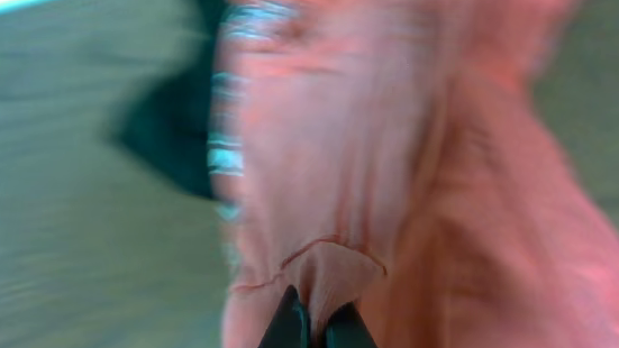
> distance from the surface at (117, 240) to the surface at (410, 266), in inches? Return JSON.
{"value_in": 7.7}
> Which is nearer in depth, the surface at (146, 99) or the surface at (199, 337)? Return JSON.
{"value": "surface at (199, 337)"}
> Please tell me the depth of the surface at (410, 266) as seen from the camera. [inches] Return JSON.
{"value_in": 7.7}
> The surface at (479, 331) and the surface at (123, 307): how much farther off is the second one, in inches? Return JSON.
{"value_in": 2.1}
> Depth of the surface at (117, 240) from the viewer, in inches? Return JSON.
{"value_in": 9.9}
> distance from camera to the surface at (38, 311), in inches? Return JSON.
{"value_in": 9.5}
